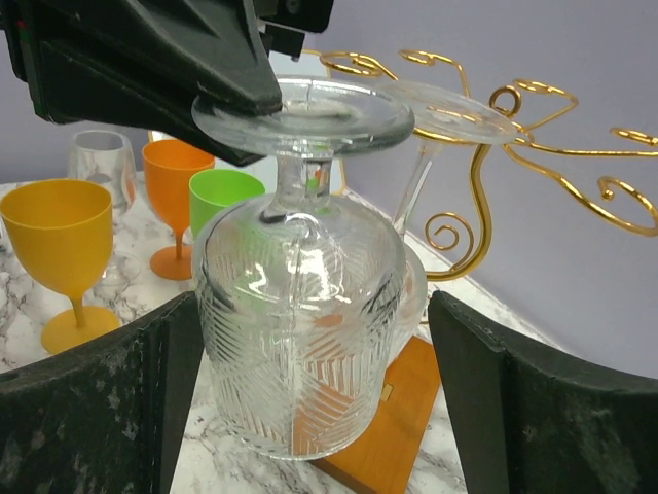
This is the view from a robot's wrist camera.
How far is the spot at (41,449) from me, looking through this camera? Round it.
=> Approximately 7 centimetres.
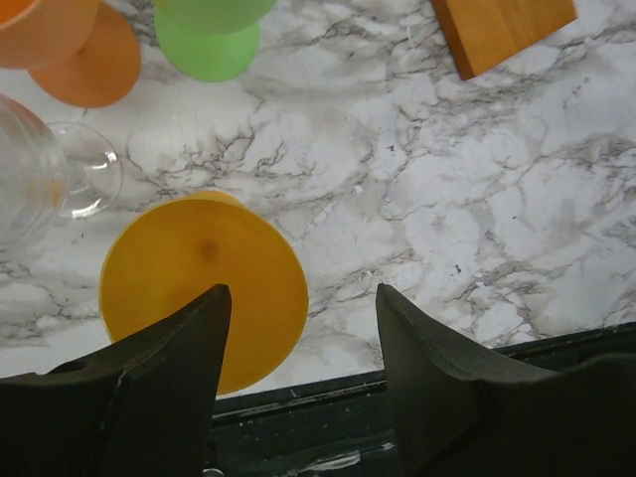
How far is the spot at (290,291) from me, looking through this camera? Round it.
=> Approximately 16 centimetres.
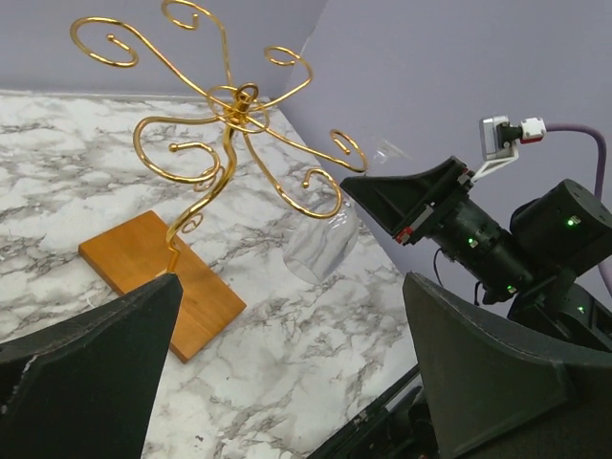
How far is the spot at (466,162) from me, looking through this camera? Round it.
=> Approximately 71 centimetres.
